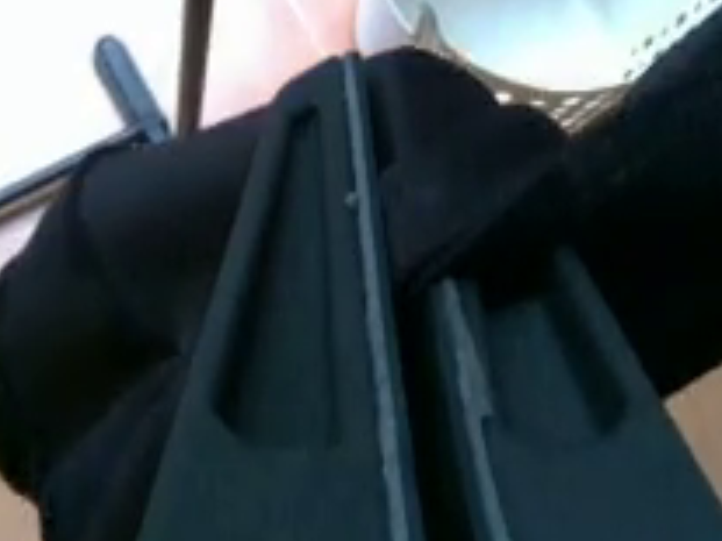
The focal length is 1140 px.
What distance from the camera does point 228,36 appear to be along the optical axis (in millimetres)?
1339

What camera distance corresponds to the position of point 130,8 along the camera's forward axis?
132.2 centimetres

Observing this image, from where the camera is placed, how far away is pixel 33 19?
1.30m

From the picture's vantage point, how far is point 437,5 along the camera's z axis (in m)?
1.38
